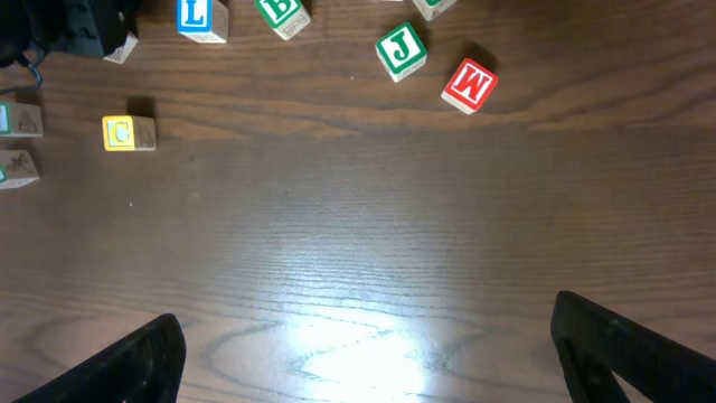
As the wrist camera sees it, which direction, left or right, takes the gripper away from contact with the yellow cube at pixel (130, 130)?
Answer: Right.
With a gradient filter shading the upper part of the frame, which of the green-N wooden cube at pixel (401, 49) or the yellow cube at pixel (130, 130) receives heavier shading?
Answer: The green-N wooden cube.
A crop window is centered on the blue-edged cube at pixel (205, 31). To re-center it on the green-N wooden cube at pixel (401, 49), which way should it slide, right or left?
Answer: Right.
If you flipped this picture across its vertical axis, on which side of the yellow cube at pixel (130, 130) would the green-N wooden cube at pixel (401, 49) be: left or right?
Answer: Left.
